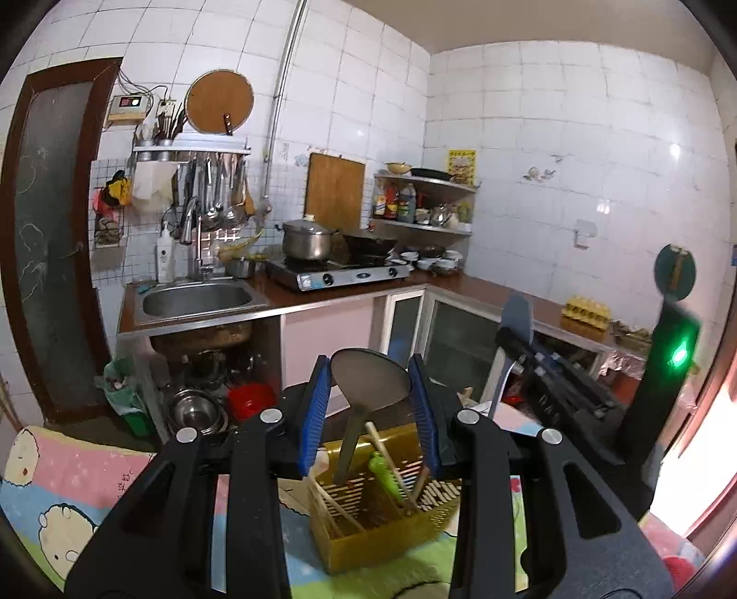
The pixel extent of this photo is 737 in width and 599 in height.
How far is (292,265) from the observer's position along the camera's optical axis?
1.246m

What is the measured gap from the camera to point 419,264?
198.8 centimetres

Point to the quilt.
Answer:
(69, 484)

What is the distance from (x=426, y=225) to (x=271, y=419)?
1.912 meters

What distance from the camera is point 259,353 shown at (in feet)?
4.021

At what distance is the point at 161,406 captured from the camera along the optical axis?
34.93 inches

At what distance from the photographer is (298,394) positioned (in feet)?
0.298

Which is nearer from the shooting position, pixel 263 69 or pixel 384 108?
pixel 263 69

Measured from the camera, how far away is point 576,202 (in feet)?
4.520

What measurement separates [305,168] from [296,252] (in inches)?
23.71

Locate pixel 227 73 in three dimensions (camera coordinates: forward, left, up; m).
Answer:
(0.974, 0.705, 1.098)

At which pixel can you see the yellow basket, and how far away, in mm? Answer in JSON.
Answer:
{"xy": [383, 530], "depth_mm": 185}

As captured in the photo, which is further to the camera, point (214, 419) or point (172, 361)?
point (172, 361)

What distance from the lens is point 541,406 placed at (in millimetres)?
122

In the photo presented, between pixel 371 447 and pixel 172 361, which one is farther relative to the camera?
pixel 172 361

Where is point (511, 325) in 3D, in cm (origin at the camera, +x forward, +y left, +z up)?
(20.4, -11.2, -2.6)

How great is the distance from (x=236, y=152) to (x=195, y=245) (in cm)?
48.3

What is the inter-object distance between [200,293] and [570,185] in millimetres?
2128

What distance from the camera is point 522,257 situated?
1717 mm
